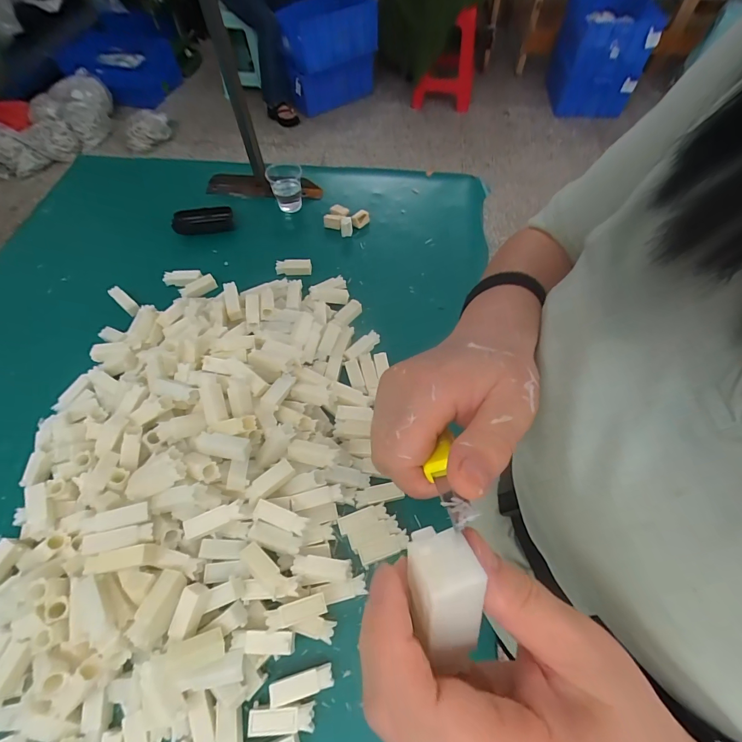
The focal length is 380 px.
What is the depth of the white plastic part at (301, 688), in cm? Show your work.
Edge pixels: (269, 698), (332, 674)
Physical size ~ 6.8 cm
Size in pixels = sqrt((332 - 269)**2 + (698 - 674)**2) = 67 px
Depth = focal length * physical size / size in pixels = 380 * 6.8 / 67 = 38.6 cm
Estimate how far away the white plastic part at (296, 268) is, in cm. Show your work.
Edge pixels: (275, 268), (312, 267)
Physical size ~ 6.6 cm
Size in pixels = sqrt((312 - 275)**2 + (268 - 267)**2) = 37 px
Depth = focal length * physical size / size in pixels = 380 * 6.6 / 37 = 67.8 cm
